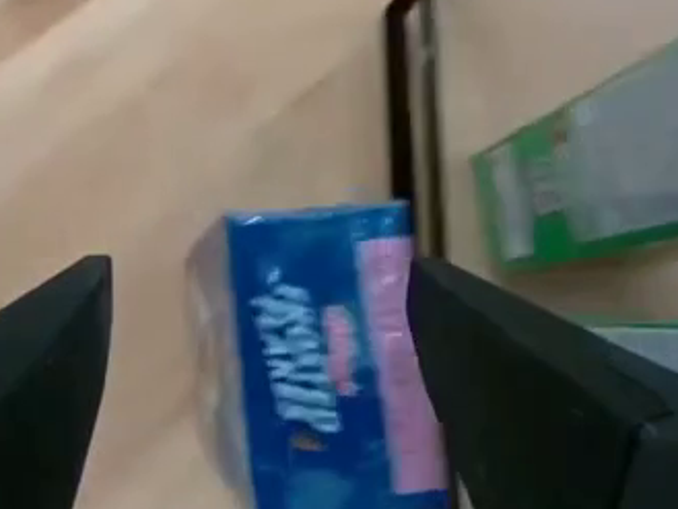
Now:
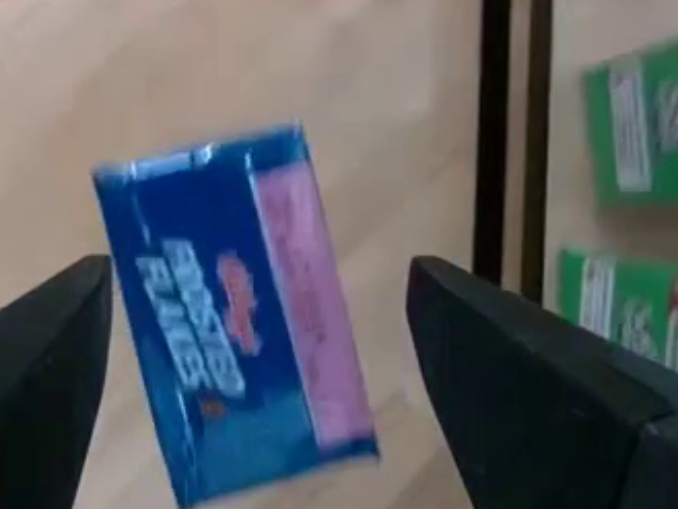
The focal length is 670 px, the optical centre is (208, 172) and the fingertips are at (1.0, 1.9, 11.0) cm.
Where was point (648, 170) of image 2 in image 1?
[530, 237]
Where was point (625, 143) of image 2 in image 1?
[509, 216]
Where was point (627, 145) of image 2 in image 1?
[511, 218]
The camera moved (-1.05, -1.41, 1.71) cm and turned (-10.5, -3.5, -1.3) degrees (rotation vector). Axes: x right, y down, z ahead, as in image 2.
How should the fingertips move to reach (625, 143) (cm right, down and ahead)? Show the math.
In image 1: (509, 216)
Lens distortion: small
Without the rotation = (509, 216) rotated by (10.5, 3.5, 1.3) degrees = (561, 100)
Parallax in x = 561 - 625 = -64 px
Pixels from centre = 561 - 208 = 353 px
Depth = (focal length · move right - pixels from centre · move ahead) / parallax = (670 · (-1.05) - 353 · 1.71) / (-64) = (-703.5 - 603.63) / (-64) = -1307.13 / (-64) = 20.4 cm
Right of the camera = (x - centre x) · depth / focal length = (625 - 208) · 20.4 / 670 = 12.7 cm
Down from the camera = (y - centre y) · depth / focal length = (143 - 172) · 20.4 / 670 = -0.9 cm
Offset = (right, down, depth) - fingertips = (12.7, -0.9, 20.4) - (1.0, 1.9, 11.0) = (11.7, -2.8, 9.4) cm
Between the fingers? no
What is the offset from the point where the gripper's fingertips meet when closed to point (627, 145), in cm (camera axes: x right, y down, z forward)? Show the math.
In image 1: (511, 218)
Lens distortion: small
Without the rotation = (511, 218) rotated by (10.5, 3.5, 1.3) degrees = (563, 102)
Parallax in x = 563 - 627 = -64 px
Pixels from centre = 563 - 208 = 355 px
Depth = (focal length · move right - pixels from centre · move ahead) / parallax = (670 · (-1.05) - 355 · 1.71) / (-64) = (-703.5 - 607.05) / (-64) = -1310.55 / (-64) = 20.5 cm
Right of the camera ≈ 13.0 cm
Down from the camera ≈ -0.8 cm
Offset = (right, down, depth) - fingertips = (13.0, -0.8, 20.5) - (1.0, 1.9, 11.0) = (12.0, -2.7, 9.5) cm
Between the fingers? no
